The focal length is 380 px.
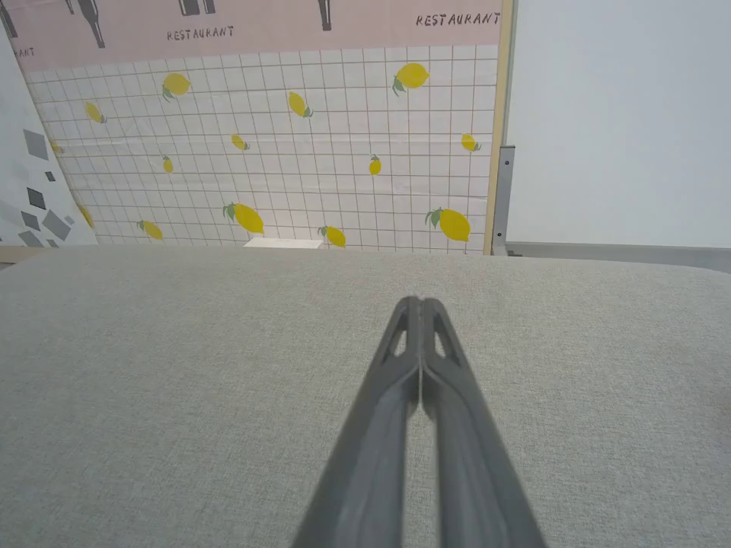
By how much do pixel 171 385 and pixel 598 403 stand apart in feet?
1.08

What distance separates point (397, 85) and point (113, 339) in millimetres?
755

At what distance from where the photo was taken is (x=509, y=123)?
3.200 feet

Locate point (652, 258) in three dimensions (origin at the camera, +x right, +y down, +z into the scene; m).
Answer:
(0.879, -0.048, 1.054)

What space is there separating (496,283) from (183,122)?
96.8 cm

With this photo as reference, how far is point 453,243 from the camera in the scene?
101.0 centimetres

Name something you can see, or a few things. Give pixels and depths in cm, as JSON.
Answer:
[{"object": "lemon-print panel", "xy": [263, 152], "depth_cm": 102.0}, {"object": "pink strip", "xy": [360, 41], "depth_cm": 82.9}]

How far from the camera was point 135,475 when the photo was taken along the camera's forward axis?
25.7 centimetres

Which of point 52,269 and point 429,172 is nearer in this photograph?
point 52,269

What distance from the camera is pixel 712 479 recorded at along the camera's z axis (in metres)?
0.20

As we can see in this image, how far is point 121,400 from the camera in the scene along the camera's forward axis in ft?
1.02

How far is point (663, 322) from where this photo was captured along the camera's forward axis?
1.080ft

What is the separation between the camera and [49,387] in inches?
13.11

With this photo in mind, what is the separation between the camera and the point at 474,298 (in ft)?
1.28

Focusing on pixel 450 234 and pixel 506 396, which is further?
pixel 450 234

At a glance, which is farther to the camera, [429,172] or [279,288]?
[429,172]

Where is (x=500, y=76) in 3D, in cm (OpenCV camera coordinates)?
(29.6, -43.4, 78.9)

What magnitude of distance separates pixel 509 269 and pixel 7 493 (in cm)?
47.6
